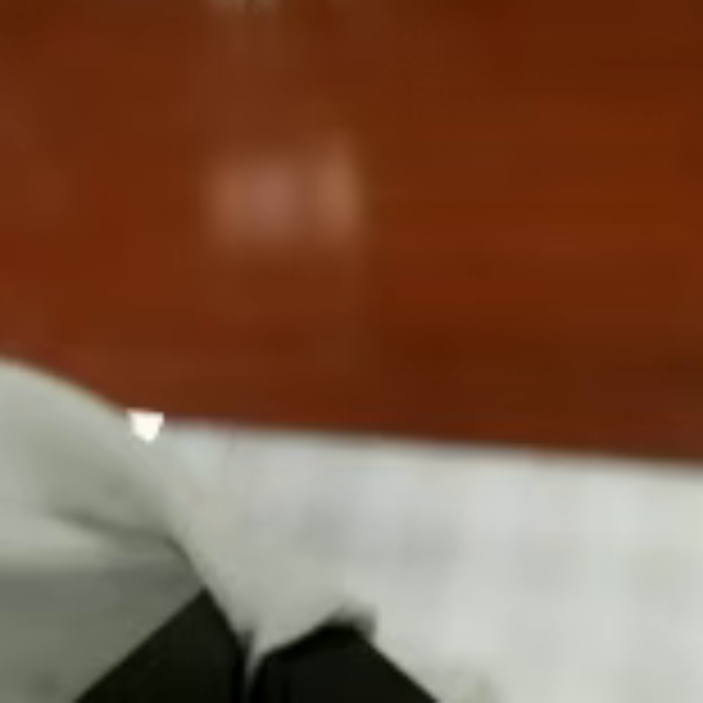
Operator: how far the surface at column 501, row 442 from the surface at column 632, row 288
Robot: 0.151 metres
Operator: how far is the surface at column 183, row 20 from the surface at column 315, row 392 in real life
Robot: 0.453 metres
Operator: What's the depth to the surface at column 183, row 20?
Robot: 1.024 metres
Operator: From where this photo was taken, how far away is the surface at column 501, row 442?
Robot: 0.774 metres
